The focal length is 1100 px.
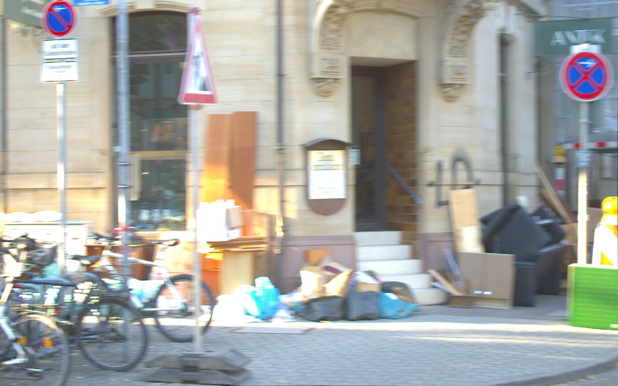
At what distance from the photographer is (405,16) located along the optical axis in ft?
48.6

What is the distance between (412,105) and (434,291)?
8.52ft

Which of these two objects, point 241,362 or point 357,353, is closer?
point 241,362

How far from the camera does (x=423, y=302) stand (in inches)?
544

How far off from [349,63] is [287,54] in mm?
807

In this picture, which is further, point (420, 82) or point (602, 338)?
point (420, 82)

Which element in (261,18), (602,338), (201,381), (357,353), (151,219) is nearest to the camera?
(201,381)

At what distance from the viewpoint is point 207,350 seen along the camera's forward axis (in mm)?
10689

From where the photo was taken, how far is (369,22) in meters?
14.6

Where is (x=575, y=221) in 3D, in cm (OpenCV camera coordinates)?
(465, 56, 1905)

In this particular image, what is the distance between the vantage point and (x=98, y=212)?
1462 centimetres

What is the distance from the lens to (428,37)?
1486 centimetres

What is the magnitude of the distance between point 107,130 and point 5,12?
227cm

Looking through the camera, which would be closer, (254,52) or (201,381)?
(201,381)

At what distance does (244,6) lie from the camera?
46.3 ft

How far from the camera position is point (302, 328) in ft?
40.1

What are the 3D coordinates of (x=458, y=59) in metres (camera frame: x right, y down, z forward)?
(2.03, -1.73, 14.77)

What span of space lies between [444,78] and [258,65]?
2586 millimetres

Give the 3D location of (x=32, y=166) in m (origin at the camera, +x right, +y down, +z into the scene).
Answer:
(-3.69, -0.30, 14.85)

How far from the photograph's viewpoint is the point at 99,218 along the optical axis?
14573mm

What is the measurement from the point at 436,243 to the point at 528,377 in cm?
575

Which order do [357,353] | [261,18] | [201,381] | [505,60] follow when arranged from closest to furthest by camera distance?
[201,381], [357,353], [261,18], [505,60]

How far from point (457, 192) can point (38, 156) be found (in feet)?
18.6
